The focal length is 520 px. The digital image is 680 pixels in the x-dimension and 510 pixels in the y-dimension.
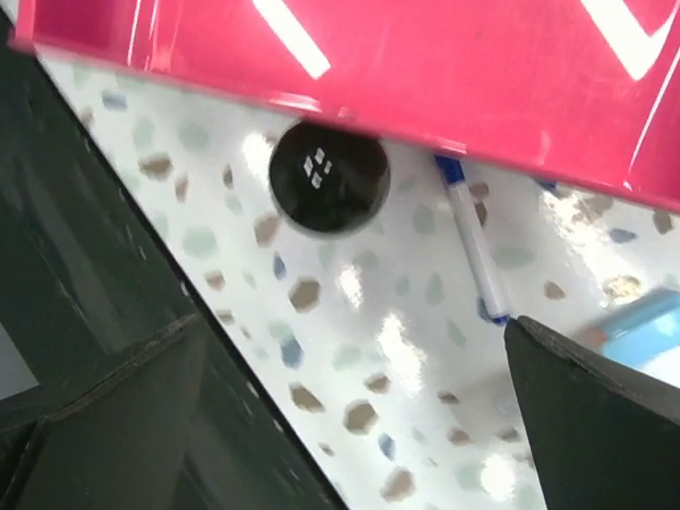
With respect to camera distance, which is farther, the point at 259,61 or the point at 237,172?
the point at 237,172

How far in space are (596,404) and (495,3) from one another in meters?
0.102

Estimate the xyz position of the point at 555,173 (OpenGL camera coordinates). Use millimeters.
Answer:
(55, 21, -130)

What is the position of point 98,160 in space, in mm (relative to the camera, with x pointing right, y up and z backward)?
(-138, 54, -301)

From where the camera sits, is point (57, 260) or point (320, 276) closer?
point (320, 276)

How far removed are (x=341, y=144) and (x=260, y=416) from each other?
19.7cm

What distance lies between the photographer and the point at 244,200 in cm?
28.2

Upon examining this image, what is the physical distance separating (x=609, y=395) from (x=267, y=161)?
22.2 cm

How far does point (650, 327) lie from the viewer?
0.726ft

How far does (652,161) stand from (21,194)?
1.059 ft

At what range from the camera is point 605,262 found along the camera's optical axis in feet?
0.790

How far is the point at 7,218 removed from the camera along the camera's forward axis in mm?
312

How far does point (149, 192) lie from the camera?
0.969 ft

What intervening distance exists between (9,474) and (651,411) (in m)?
0.091

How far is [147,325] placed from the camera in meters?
0.294

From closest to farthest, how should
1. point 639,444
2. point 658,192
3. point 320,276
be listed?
point 639,444, point 658,192, point 320,276

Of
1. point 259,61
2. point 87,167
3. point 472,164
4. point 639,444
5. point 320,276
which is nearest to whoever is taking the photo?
point 639,444

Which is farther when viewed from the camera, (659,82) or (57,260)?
(57,260)

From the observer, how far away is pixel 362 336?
0.270m

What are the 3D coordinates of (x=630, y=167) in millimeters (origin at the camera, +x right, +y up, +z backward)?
(74, 22, -130)

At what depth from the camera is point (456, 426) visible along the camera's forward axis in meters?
0.260

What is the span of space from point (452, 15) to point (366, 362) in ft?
0.588

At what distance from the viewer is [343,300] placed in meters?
0.271
